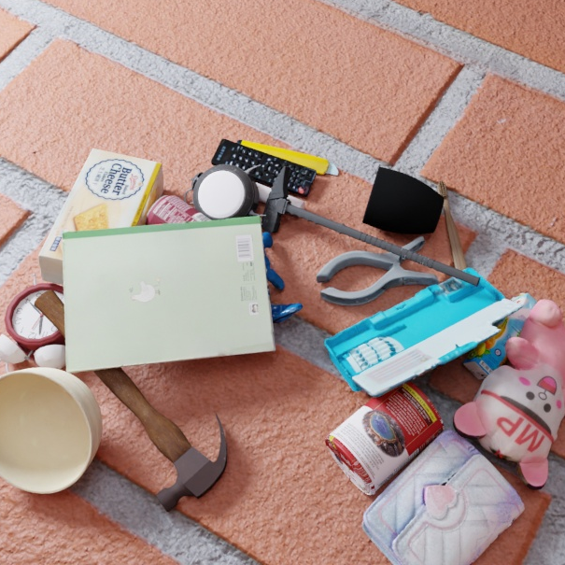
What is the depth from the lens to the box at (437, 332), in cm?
106.6
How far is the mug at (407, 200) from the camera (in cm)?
121.1
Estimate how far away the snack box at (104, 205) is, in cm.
116.9
